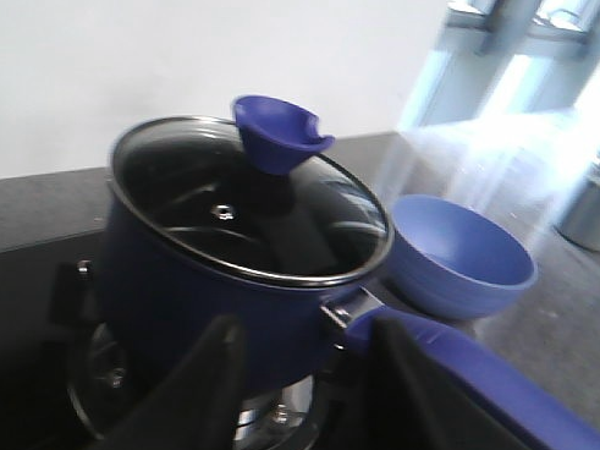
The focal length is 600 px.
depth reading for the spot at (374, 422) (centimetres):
11
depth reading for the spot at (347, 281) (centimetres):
30
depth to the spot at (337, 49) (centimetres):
75
